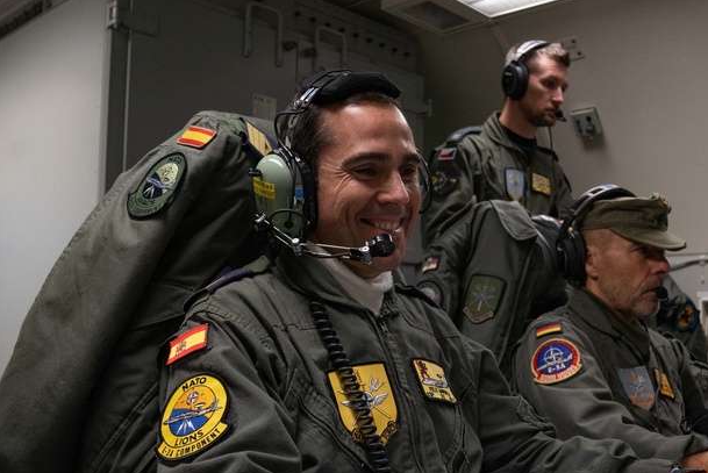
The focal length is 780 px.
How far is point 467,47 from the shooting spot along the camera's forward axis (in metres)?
3.59

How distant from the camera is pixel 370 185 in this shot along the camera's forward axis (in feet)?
4.64

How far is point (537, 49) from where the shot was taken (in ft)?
10.2

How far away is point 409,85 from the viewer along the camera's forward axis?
3703 millimetres

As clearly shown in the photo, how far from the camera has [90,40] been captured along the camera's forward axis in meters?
2.61

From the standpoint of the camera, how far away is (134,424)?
1.23 m

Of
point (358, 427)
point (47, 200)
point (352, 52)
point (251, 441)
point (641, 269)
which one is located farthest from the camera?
point (352, 52)

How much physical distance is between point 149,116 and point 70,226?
0.43 m

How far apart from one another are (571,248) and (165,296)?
4.31ft

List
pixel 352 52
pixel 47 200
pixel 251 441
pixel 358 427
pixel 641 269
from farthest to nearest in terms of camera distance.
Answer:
pixel 352 52, pixel 47 200, pixel 641 269, pixel 358 427, pixel 251 441

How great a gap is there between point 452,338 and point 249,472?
2.13 ft

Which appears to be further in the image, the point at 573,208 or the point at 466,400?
the point at 573,208

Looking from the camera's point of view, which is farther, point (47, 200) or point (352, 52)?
point (352, 52)

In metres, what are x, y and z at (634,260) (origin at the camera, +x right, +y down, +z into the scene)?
(0.79, 0.07, 2.14)

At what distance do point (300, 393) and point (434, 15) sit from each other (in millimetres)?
2578

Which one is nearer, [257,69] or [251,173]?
[251,173]

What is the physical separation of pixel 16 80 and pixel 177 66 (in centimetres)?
72

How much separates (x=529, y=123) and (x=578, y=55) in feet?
1.36

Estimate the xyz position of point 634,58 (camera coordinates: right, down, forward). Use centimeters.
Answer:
(116, -74, 319)

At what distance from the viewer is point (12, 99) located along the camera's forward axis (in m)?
3.04

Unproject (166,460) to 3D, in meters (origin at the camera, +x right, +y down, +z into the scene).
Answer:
(-0.24, 0.29, 1.02)

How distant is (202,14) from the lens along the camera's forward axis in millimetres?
2810

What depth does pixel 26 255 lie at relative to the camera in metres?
2.82
